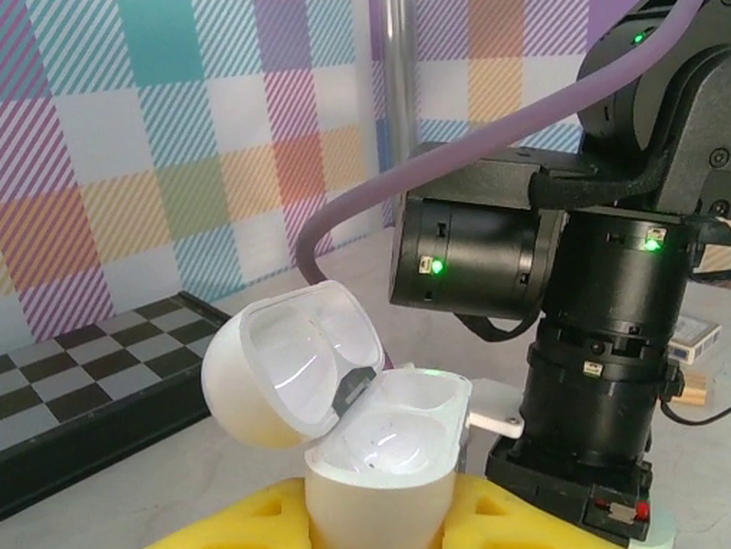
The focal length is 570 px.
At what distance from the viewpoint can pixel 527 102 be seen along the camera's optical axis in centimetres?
80.4

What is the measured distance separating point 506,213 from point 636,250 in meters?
0.053

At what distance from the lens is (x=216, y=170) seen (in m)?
0.712

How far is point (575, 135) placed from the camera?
77.3 cm

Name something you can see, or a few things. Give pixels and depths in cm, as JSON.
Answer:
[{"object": "lid", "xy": [293, 374], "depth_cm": 8.4}, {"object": "charging case", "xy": [375, 532], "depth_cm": 6.9}]

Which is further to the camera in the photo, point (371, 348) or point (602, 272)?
point (602, 272)

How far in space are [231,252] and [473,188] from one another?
22.50 inches

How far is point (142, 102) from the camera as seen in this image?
629mm

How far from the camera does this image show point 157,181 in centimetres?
65.6

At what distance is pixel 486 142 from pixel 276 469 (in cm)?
31.7

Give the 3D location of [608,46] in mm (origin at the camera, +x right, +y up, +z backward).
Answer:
(97, 91, -228)

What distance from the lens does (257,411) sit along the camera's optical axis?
7.2 centimetres

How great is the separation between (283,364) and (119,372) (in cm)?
43.7

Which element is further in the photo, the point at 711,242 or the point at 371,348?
the point at 711,242

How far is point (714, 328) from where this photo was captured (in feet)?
1.676

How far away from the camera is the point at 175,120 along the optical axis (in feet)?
2.170

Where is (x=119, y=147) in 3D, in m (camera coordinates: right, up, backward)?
(-0.265, 0.137, -0.617)
